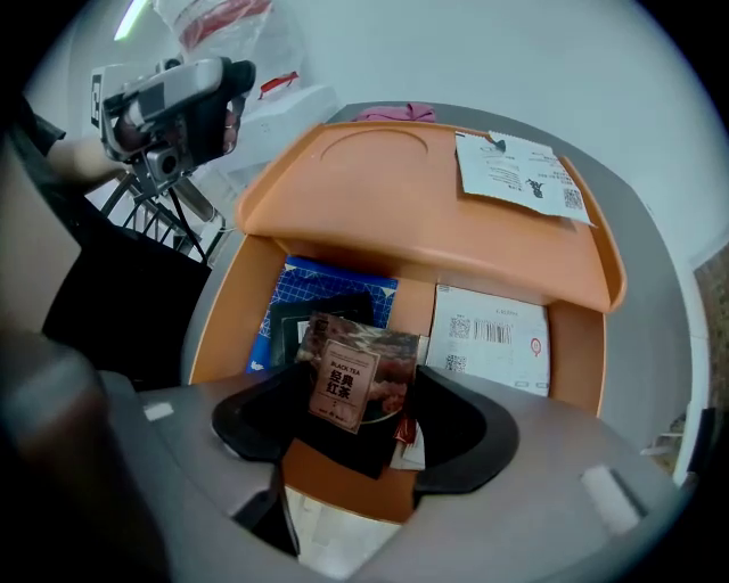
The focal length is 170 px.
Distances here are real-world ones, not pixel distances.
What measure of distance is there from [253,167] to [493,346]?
1.852 feet

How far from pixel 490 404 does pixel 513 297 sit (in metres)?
0.084

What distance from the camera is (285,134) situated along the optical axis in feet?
0.865

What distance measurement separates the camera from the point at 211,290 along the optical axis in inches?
6.34

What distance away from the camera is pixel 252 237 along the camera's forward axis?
11.1 centimetres

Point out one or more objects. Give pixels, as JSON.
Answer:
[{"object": "lid", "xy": [432, 229]}, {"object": "tea packet", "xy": [355, 380]}, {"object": "orange box", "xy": [222, 319]}]

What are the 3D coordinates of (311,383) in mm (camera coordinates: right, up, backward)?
(-33, -61, -98)

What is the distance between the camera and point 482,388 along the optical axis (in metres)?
0.055

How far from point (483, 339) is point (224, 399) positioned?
0.133m

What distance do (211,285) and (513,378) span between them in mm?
293

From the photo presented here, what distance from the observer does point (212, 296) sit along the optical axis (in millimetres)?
158

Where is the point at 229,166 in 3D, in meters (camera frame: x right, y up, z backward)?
(-0.360, 0.322, -0.334)

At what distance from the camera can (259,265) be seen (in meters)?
0.121

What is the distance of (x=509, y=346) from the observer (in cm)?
8.8

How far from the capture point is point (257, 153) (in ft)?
0.993
